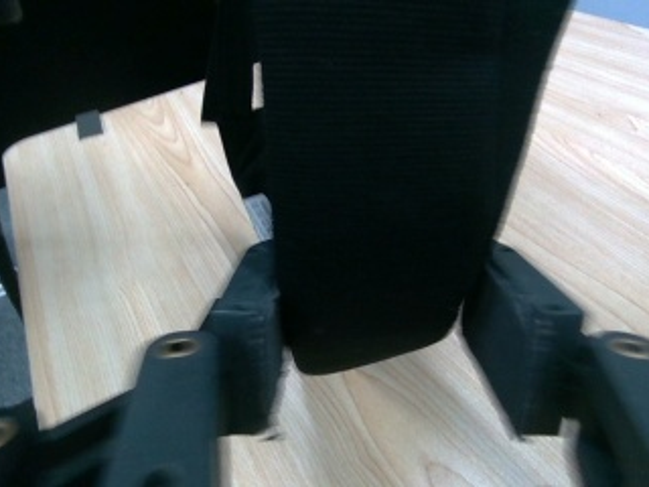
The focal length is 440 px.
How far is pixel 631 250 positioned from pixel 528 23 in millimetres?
218

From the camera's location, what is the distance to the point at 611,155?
0.970 feet

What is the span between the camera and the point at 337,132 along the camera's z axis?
7.1 cm

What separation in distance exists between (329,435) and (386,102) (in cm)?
15.1

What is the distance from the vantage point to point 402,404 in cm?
18.7

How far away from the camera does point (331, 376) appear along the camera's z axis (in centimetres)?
20.1

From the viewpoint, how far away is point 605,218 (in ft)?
0.831

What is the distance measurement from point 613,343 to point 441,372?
0.136 meters

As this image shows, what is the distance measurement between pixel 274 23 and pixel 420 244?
0.146 feet

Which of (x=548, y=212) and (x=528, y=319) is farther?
(x=548, y=212)

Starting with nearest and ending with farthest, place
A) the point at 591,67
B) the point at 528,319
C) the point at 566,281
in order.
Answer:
the point at 528,319, the point at 566,281, the point at 591,67

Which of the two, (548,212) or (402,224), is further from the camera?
(548,212)

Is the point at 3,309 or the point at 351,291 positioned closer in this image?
the point at 351,291

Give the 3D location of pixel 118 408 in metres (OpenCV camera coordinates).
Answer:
(-0.031, 0.025, 0.066)

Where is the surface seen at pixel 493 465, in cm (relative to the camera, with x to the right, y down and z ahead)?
(6.5, 8.5, 16.5)

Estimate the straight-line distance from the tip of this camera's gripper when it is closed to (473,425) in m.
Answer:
0.106

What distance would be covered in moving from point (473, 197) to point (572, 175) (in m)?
0.249

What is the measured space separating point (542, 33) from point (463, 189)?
2.7cm

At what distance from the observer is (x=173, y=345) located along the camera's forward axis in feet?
0.229

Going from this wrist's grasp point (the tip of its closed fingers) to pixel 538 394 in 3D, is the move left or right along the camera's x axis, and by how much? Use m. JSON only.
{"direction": "right", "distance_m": 0.024}

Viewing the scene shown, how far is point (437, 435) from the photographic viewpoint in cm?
17.6

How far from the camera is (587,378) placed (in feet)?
0.221

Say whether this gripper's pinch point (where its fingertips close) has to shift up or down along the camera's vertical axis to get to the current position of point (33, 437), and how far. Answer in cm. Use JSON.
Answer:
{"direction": "down", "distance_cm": 2.0}

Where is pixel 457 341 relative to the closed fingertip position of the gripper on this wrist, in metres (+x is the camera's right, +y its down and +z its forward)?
(0.050, 0.040, 0.093)

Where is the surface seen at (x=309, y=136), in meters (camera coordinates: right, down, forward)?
(-0.002, -0.017, 0.071)

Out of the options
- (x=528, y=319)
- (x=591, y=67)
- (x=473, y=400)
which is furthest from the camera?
(x=591, y=67)

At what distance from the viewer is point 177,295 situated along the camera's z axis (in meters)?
0.249
